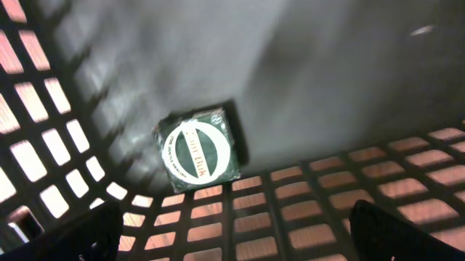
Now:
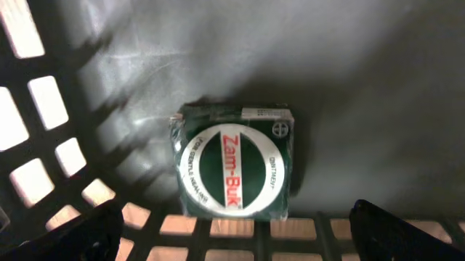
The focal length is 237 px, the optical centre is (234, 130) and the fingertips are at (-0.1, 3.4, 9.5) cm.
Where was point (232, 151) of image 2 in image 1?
[193, 140]
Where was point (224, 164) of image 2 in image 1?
[190, 149]
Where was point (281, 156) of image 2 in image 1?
[223, 135]
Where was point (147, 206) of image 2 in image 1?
[150, 195]
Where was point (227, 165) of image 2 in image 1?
[192, 150]
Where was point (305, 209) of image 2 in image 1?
[255, 171]
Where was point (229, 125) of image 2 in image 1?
[186, 124]
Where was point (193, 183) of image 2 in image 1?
[175, 167]
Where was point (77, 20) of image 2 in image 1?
[85, 85]
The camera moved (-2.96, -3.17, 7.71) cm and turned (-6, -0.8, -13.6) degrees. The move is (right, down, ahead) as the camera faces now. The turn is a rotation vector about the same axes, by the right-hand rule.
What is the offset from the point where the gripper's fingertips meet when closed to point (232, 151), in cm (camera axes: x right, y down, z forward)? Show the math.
Match in image 1: (193, 140)
Lens distortion: small
Without the rotation = (193, 140) rotated by (6, 0.8, 13.6) degrees = (198, 106)
Shift in y = 106 - 151 = -45 px
Pixels from centre = 106 - 130 = -24 px
Depth = (focal length * move down - pixels from centre * move ahead) / shift = (237 * (-3.17) - (-24) * 7.71) / (-45) = (-751.29 - (-185.04)) / (-45) = -566.25 / (-45) = 12.6 cm
Right of the camera = (x - centre x) * depth / focal length = (232 - 234) * 12.6 / 237 = -0.1 cm
Down from the camera = (y - centre y) * depth / focal length = (151 - 130) * 12.6 / 237 = 1.1 cm
From the fingertips = (right, down, depth) - fingertips = (-0.1, 1.1, 12.6) - (-0.1, 3.4, 9.5) = (0.0, -2.3, 3.1) cm
Would closing now pinch that exact spot? no
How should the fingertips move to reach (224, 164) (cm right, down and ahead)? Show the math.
Match in image 1: (190, 149)
Lens distortion: small
Without the rotation = (190, 149) rotated by (6, 0.8, 13.6) degrees = (193, 114)
Shift in y = 114 - 164 = -50 px
Pixels from centre = 114 - 130 = -16 px
Depth = (focal length * move down - pixels from centre * move ahead) / shift = (237 * (-3.17) - (-16) * 7.71) / (-50) = (-751.29 - (-123.36)) / (-50) = -627.93 / (-50) = 12.6 cm
Right of the camera = (x - centre x) * depth / focal length = (224 - 234) * 12.6 / 237 = -0.5 cm
Down from the camera = (y - centre y) * depth / focal length = (164 - 130) * 12.6 / 237 = 1.8 cm
From the fingertips = (right, down, depth) - fingertips = (-0.5, 1.8, 12.6) - (-0.1, 3.4, 9.5) = (-0.4, -1.6, 3.1) cm
Would closing now pinch that exact spot? no
